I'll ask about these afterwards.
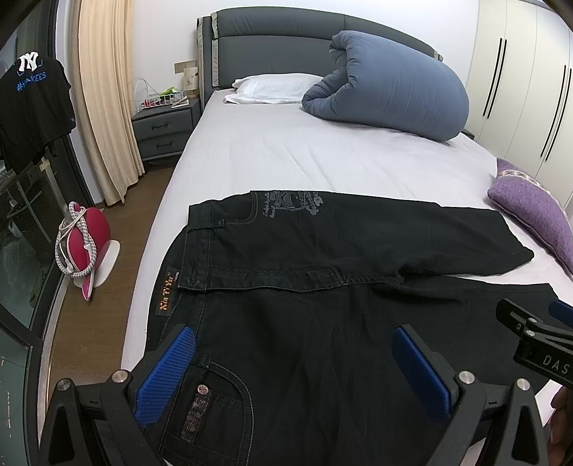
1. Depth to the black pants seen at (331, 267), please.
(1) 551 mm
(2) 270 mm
(2)
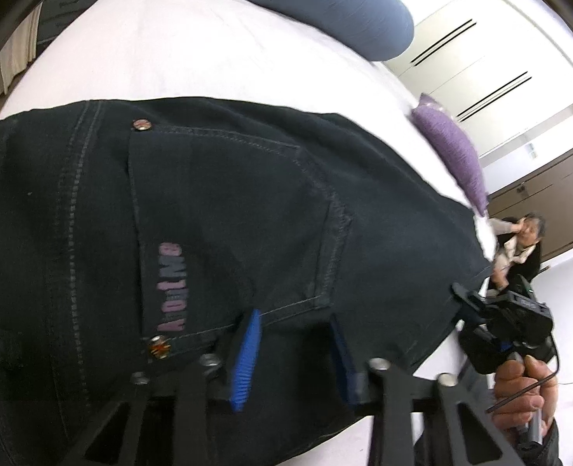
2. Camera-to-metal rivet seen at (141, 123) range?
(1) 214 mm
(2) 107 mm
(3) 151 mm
(2)
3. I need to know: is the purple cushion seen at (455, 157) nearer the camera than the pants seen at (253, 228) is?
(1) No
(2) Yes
(1)
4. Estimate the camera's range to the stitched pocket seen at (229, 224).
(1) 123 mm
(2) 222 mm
(1)
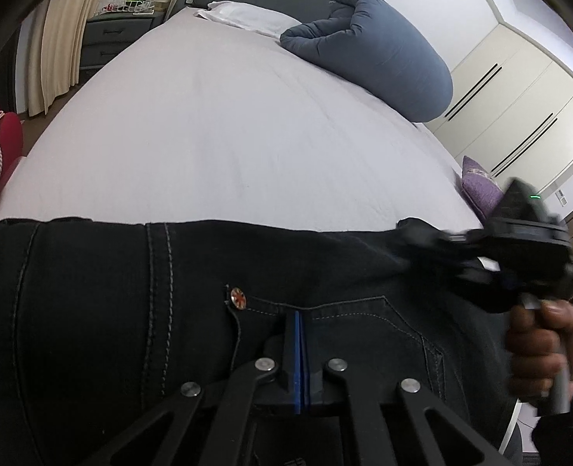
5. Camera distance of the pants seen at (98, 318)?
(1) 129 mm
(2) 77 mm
(2)
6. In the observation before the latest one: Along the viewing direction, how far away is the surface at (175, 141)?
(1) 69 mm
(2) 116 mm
(2)
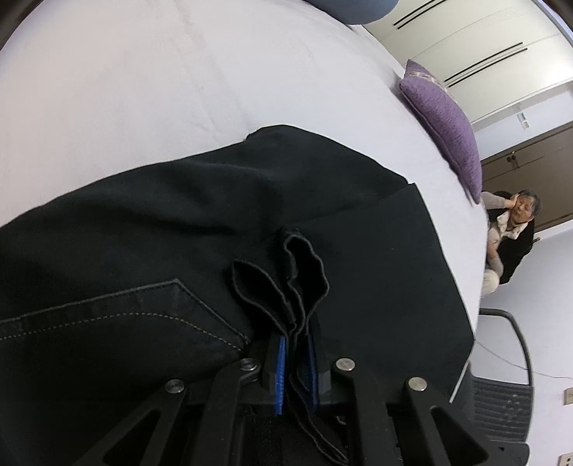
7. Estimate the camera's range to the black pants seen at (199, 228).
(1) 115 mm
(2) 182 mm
(1)
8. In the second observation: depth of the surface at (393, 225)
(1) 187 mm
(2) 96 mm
(1)
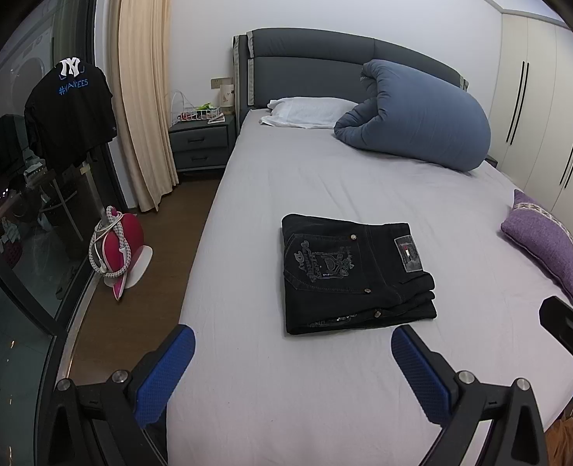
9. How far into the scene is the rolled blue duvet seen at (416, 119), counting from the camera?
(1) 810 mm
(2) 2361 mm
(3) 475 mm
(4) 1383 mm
(1)
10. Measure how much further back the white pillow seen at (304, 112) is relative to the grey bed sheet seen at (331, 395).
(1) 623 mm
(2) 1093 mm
(2)
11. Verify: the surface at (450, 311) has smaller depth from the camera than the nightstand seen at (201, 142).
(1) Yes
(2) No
(1)
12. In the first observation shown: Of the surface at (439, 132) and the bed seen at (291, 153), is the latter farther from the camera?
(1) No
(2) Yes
(1)
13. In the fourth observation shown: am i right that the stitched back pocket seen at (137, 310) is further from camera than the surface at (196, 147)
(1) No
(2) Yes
(1)
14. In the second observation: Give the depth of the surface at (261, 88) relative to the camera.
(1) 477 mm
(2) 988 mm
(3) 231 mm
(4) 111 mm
(3)
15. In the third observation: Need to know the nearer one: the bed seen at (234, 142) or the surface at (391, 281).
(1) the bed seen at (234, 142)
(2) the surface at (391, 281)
(2)
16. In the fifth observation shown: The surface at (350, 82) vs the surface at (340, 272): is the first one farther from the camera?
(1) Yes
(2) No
(1)
